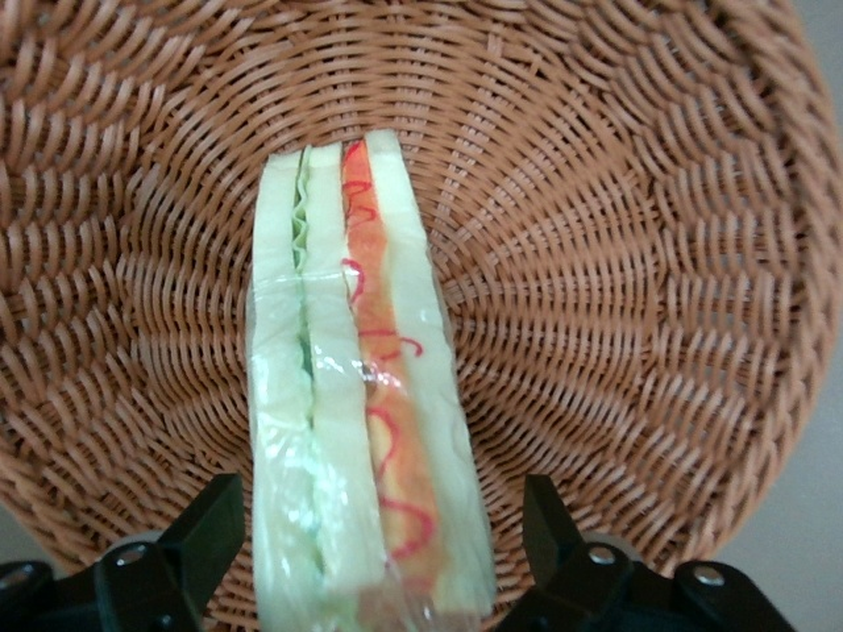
In the eye-in-hand camera, the up/down gap between the gripper's aim and the sandwich is 4.2 centimetres up.
From the viewpoint of this photo, the sandwich is 12.0 centimetres away.
With respect to the gripper tips, the lateral displacement of the sandwich is 0.5 centimetres to the left.
